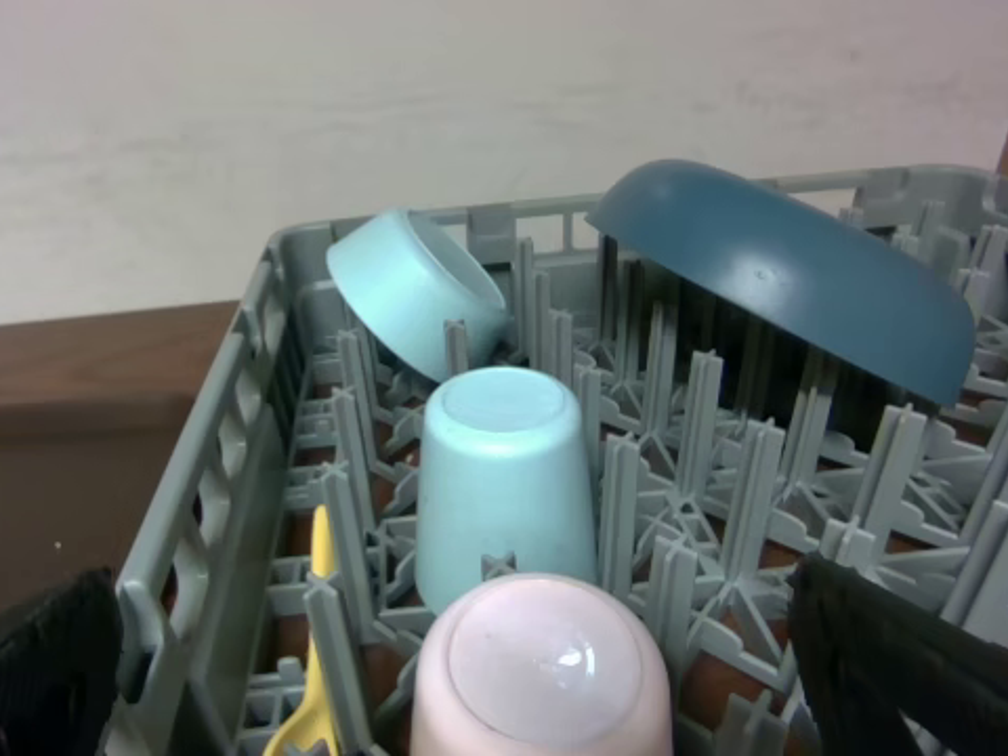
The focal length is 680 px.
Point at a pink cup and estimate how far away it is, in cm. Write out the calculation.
Position in the image: (542, 670)
Edge pixels: (418, 664), (662, 664)
Apparent size = 662 - 418 = 244 px
Real size ≈ 5.6 cm
Depth = focal length · real size / apparent size = 680 · 5.6 / 244 = 15.6 cm
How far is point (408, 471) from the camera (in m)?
0.37
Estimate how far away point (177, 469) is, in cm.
24.1
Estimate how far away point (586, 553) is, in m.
0.26
